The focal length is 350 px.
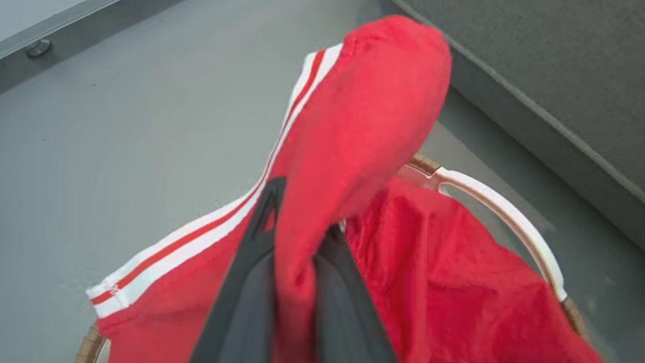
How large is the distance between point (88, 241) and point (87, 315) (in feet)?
0.259

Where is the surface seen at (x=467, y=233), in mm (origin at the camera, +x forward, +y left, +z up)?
(251, -99, -35)

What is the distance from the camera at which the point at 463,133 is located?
18.73 inches

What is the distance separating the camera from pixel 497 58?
34.6 centimetres

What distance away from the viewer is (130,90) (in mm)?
446

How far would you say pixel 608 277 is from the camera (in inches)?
16.49

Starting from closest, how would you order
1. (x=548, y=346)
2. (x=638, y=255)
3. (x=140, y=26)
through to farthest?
(x=548, y=346) → (x=638, y=255) → (x=140, y=26)

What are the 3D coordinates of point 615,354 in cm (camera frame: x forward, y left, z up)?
(38.6, -30.5, -18.0)

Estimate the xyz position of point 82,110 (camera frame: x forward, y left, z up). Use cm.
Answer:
(42.5, 31.7, 9.4)

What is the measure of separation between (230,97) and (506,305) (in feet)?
1.255

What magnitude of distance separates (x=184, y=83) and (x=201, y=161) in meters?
0.125

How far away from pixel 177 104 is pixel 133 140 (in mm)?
75

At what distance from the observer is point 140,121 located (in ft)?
1.405

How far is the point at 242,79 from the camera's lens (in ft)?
1.551

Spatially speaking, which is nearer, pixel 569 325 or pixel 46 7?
pixel 569 325

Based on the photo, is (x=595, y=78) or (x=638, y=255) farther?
(x=638, y=255)

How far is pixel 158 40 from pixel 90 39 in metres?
0.103

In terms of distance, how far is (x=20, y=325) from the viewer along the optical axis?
12.61 inches

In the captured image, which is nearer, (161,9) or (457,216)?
(457,216)

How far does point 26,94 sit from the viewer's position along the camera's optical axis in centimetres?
42.5

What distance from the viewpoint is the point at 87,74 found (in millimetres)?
448

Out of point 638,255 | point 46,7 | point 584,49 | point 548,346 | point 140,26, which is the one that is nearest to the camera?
point 548,346

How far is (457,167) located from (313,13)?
317mm
